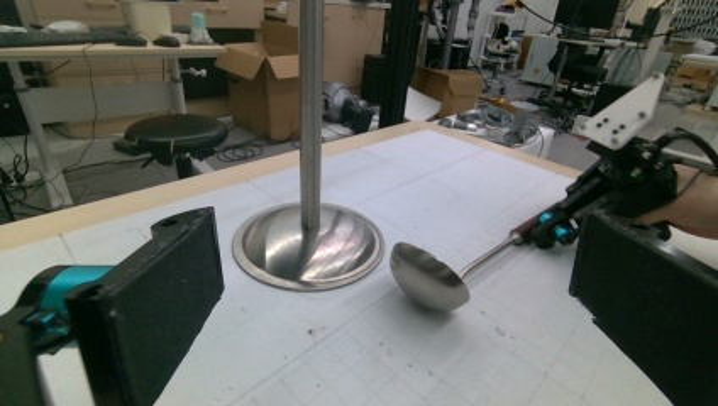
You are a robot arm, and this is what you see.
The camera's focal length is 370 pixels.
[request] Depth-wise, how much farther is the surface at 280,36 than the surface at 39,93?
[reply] 3.1 feet.
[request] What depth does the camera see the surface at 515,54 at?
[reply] 13.4 feet.
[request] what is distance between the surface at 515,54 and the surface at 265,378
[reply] 15.1 feet.
